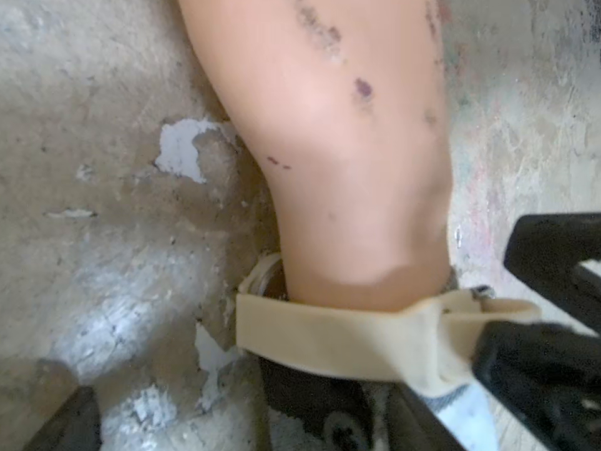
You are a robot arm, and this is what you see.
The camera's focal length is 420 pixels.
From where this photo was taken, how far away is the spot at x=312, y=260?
Around 109mm.
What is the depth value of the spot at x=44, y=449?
Around 74mm.
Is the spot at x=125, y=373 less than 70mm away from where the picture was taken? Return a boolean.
False
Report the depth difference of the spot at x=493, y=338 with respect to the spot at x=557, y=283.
Around -29mm.
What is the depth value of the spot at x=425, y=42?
Around 112mm.
